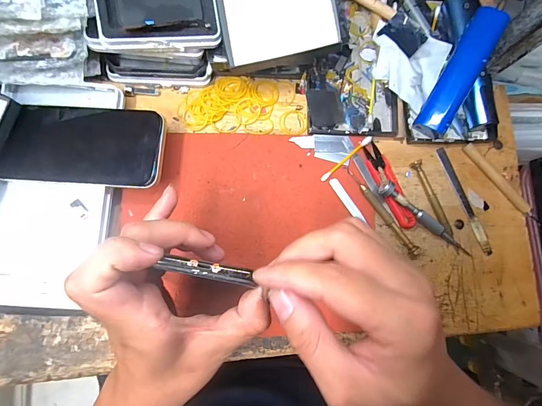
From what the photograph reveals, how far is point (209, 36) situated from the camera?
30.5 centimetres

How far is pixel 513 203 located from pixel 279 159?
268mm

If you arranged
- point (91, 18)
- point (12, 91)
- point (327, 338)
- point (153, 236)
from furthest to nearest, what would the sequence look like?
point (12, 91), point (91, 18), point (153, 236), point (327, 338)

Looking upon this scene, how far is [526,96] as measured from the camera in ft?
1.578

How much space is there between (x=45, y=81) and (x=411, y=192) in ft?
1.225

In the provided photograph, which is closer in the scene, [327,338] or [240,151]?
[327,338]

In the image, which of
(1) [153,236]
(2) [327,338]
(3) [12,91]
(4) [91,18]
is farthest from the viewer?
(3) [12,91]

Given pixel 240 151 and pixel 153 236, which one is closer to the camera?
pixel 153 236

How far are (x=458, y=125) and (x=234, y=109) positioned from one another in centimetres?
25.4

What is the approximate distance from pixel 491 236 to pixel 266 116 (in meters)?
0.285

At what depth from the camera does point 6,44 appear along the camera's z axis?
29.4 centimetres

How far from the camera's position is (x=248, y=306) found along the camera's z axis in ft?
0.703

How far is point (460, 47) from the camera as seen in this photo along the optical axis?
1.086ft

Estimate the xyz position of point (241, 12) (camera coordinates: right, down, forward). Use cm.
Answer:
(-2.7, -17.8, 31.8)

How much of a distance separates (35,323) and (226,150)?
23.8 cm

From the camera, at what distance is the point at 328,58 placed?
1.198 feet

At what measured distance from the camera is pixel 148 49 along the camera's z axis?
12.17 inches

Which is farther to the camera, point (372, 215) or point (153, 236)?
point (372, 215)

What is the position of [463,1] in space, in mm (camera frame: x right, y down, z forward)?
(212, -222, 358)

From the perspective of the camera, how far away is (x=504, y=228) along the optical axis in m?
0.365

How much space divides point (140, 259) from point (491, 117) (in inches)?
14.65

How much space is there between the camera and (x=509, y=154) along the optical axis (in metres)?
0.372

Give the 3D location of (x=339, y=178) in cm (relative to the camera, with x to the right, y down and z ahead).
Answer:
(7.3, -2.6, 35.3)
